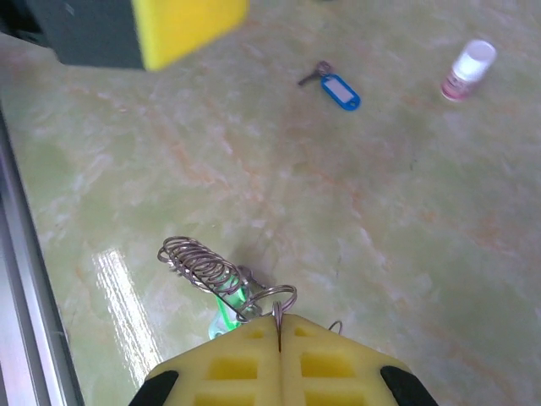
direct distance the surface at (84, 159)–the surface at (61, 355): 18 cm.
Euclidean the surface at (62, 141)–the surface at (500, 255): 42 cm.
depth reading for the surface at (111, 302): 27 cm.
range to the surface at (84, 159): 32 cm.
camera-to-surface at (86, 338) distance: 26 cm.
